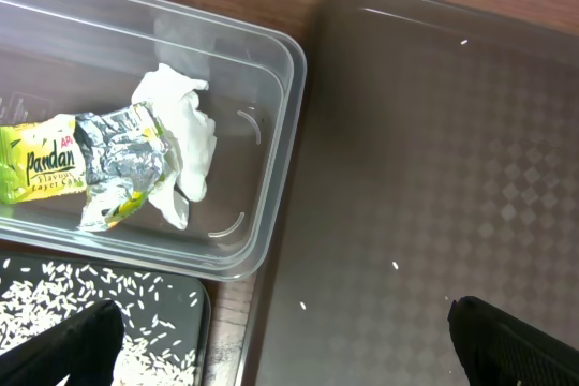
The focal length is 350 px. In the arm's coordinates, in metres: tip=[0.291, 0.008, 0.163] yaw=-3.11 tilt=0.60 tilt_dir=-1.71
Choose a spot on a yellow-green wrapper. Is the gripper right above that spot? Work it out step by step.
Yellow-green wrapper: at (71, 162)
Spot straight below the gripper: (260, 267)
Error right in the image ≈ -0.134 m
Error up in the image ≈ 0.072 m
Image right, in the arm's axes = (cos(yaw), sin(yaw)) = (cos(-3.11), sin(-3.11)) = (-1.000, -0.032)
Image up, in the arm's axes = (-sin(yaw), cos(yaw)) = (0.032, -1.000)
Move = error right × image right + error up × image up = -0.134 × (-1.000, -0.032) + 0.072 × (0.032, -1.000) = (0.136, -0.068) m
New position = tip + move = (0.291, 0.008) + (0.136, -0.068) = (0.427, -0.060) m
Distance to move = √(0.136² + (-0.068)²) = 0.152 m
Lined up (within 0.02 m)? 0.152 ≥ 0.02, so no
